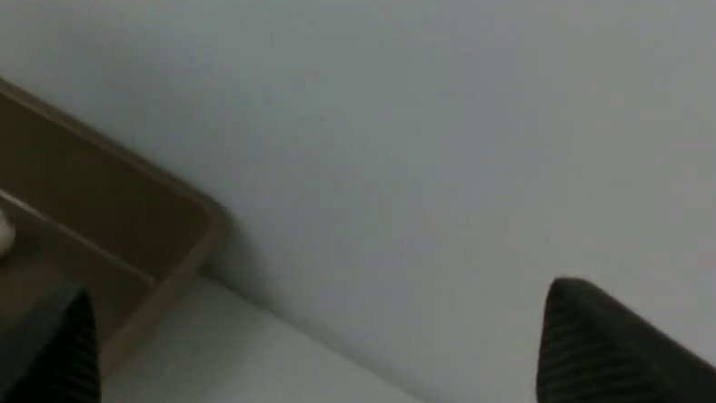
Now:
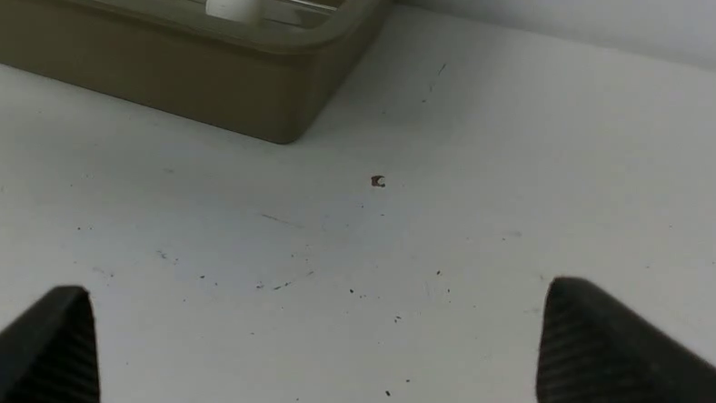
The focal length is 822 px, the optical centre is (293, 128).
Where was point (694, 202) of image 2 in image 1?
out of view
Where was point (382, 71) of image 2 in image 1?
[145, 351]
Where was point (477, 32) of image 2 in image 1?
[240, 313]
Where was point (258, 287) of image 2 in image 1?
out of view
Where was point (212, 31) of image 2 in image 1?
out of view
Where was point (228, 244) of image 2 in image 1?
out of view
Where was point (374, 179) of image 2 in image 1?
out of view
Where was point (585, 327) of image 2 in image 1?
on the gripper
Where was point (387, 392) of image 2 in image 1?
out of view
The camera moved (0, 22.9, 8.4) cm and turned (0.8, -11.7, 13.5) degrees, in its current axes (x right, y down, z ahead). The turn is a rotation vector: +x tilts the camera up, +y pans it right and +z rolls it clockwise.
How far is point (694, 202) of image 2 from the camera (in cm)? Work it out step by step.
Same point in image 1: out of view, so can't triangulate
Estimated depth ≈ 46.3 cm
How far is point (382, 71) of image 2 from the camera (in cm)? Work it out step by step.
Same point in image 1: (145, 351)
Lens distortion: small
Without the rotation = (145, 351) rotated by (-0.8, 11.7, -13.5) degrees = (370, 370)
Parallax in y = 370 − 71 = 299 px
Pixels from centre = 370 − 128 = 242 px
Depth = (focal length × move down − pixels from centre × move ahead) ÷ parallax = (822 × 22.9 − 242 × 8.4) ÷ 299 = (18823.8 − 2032.8) ÷ 299 = 16791 ÷ 299 = 56.2 cm
